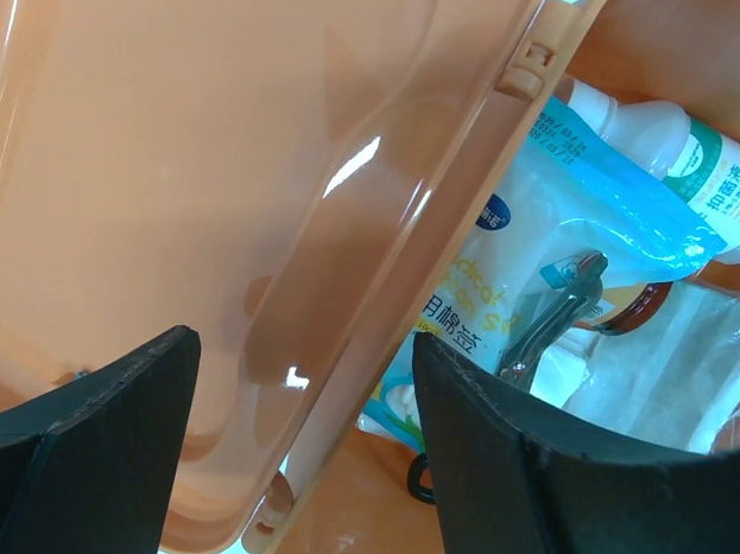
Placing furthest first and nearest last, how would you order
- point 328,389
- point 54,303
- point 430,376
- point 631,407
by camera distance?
point 631,407 > point 54,303 > point 328,389 > point 430,376

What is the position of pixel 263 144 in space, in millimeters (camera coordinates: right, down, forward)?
(-32, -40, 151)

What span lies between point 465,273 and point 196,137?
11.1 centimetres

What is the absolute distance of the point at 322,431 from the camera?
0.14m

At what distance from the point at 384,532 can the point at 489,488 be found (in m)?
0.16

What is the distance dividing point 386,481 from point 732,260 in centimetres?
17.9

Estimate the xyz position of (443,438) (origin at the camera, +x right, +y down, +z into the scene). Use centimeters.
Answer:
(1.5, 3.5, 11.1)

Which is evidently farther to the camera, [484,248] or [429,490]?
[429,490]

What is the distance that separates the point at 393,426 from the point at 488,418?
0.18 metres

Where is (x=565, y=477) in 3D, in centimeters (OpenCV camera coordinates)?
(2.1, 2.2, 5.7)

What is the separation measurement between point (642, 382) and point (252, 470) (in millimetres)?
180

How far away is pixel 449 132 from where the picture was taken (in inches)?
5.11

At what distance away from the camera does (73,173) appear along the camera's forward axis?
0.535ft

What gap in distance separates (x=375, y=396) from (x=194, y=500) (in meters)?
0.11

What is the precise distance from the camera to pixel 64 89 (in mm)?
156

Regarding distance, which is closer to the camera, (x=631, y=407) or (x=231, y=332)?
(x=231, y=332)

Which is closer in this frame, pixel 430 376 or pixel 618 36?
pixel 430 376

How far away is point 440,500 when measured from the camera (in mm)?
115

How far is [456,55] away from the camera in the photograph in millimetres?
128

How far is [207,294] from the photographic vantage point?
0.16 m

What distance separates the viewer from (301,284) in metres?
0.15

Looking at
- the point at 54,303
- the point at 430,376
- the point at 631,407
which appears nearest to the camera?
the point at 430,376

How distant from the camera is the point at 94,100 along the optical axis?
0.16 metres
